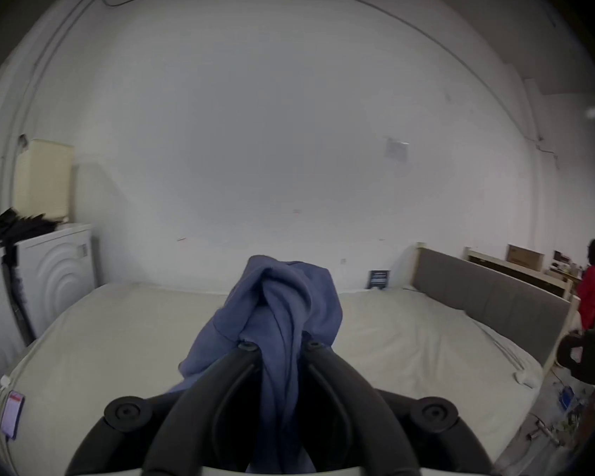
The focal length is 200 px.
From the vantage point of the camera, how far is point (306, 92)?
2.120ft

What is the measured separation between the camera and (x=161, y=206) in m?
0.643

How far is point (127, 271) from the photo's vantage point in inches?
26.27

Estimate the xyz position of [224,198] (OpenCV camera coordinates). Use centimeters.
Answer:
(-26.2, -14.5, 68.5)

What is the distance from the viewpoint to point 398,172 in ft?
2.577

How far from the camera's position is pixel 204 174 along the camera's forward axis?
2.135ft

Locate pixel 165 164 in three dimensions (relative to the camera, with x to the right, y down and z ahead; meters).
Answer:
(-0.486, -0.282, 0.611)

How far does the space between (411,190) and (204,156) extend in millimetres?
882

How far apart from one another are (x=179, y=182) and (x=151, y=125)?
27.9cm

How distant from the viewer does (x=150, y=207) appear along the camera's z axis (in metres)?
0.634

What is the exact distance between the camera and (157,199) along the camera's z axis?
0.634 m

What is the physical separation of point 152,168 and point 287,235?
0.596 metres

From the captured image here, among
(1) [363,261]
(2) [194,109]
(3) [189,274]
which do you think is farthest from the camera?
(1) [363,261]

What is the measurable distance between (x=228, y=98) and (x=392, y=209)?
0.801 m

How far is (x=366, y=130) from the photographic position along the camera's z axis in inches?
28.36

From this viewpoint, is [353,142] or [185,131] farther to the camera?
[353,142]

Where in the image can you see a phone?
(11,413)

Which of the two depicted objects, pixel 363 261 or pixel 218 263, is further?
pixel 363 261
